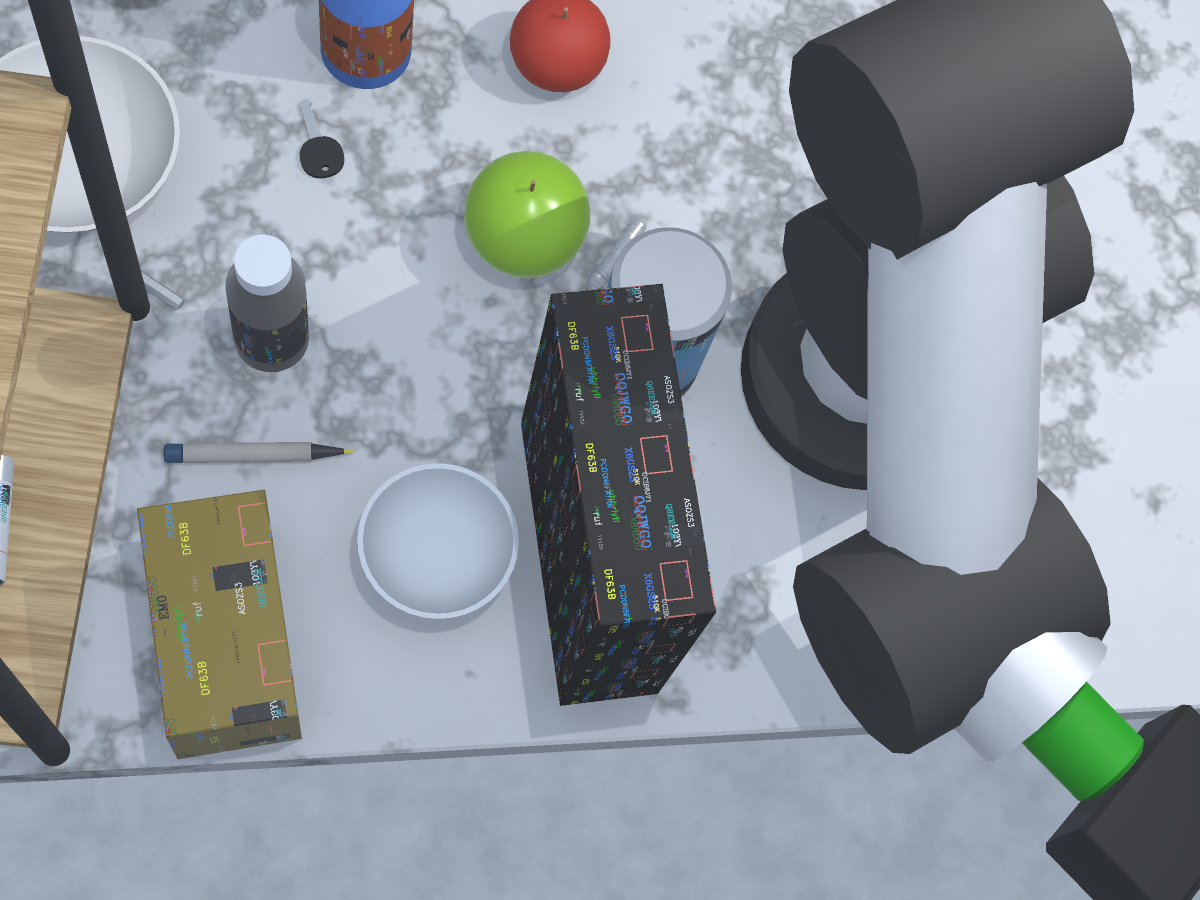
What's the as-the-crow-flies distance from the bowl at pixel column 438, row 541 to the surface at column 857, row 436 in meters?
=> approx. 0.249 m
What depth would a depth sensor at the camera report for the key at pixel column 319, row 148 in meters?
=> approx. 1.231 m
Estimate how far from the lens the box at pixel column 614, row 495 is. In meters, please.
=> approx. 0.975 m
